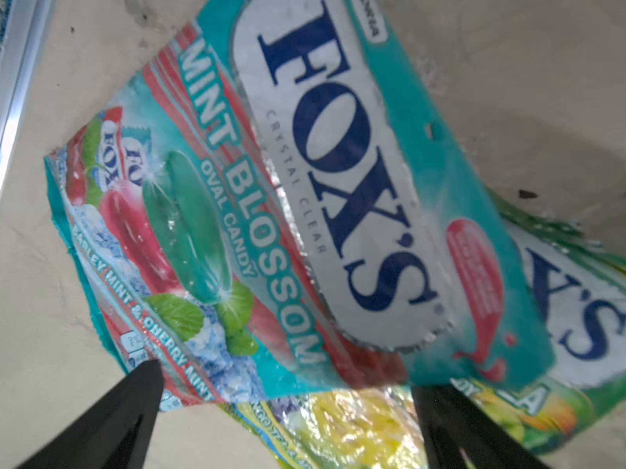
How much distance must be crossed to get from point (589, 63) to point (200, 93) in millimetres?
130

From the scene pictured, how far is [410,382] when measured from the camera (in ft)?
0.260

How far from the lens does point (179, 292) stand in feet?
0.308

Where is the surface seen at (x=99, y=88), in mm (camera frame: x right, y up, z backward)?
(-100, 64, -110)

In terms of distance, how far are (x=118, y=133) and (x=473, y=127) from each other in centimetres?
13.1

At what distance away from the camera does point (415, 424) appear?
0.107m

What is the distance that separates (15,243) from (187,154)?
147 millimetres

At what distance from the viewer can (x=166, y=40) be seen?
0.341 feet

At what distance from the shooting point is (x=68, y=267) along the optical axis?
0.437 feet

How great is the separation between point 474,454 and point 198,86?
121mm

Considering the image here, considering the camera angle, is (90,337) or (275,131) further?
(90,337)

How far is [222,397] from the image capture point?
102 mm

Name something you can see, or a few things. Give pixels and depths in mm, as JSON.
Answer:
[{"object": "yellow-green packet", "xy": [592, 324], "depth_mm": 94}]

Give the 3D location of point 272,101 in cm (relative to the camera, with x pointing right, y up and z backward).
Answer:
(-1.1, 3.4, -6.9)

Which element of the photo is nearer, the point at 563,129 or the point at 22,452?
the point at 563,129

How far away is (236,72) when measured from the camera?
0.070m

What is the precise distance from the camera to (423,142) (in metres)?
0.072

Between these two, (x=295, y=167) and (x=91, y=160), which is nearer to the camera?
(x=295, y=167)
